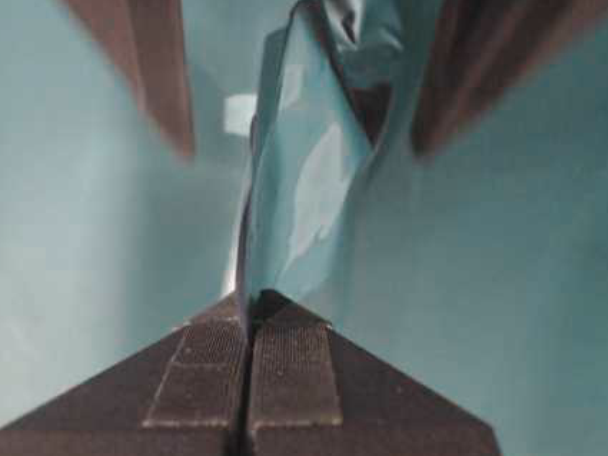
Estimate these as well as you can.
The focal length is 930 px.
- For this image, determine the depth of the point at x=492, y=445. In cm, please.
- 8.9 centimetres
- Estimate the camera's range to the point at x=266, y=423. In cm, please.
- 9.5 centimetres
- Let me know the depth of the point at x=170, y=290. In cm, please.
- 30.8 centimetres
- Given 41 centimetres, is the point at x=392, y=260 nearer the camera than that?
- yep
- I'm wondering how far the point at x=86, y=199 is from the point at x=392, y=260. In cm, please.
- 10.2 centimetres
